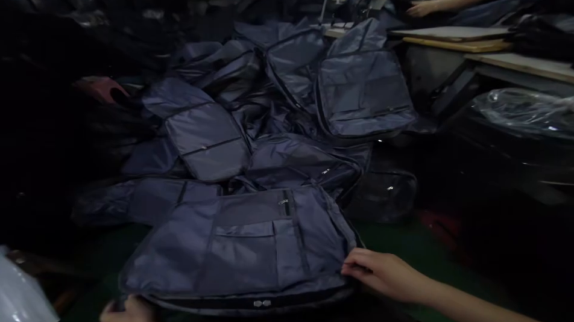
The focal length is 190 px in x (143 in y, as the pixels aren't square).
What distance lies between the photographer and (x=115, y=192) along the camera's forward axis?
3.161 feet

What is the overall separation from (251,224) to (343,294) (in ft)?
0.80

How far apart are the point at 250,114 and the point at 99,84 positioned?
1425 mm

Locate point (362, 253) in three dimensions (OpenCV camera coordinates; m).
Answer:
(0.122, 0.197, 0.290)

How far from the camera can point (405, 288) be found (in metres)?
0.24

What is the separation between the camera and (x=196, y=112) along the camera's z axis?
3.081 ft

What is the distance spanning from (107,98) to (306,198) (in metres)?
1.95

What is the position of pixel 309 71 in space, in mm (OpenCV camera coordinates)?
(98, -547, 1003)

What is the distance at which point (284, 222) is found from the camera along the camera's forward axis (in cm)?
41.7

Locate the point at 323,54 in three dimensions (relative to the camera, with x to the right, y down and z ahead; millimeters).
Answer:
(154, -614, 973)

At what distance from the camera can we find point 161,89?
104.4 centimetres

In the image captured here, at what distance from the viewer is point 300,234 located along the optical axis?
0.39 metres

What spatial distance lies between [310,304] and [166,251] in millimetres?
310

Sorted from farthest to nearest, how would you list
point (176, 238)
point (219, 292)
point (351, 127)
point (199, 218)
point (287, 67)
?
point (287, 67) → point (351, 127) → point (199, 218) → point (176, 238) → point (219, 292)

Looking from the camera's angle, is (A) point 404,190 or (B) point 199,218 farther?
(A) point 404,190

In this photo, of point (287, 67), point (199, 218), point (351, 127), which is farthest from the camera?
point (287, 67)

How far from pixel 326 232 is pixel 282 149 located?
0.54m

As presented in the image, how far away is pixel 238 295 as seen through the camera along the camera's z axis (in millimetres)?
268

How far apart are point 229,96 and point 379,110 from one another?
78.8 cm

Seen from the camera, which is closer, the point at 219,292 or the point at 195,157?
the point at 219,292

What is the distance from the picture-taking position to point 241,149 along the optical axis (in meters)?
0.95

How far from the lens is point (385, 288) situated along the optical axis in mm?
250

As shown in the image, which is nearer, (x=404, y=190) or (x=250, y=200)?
(x=250, y=200)
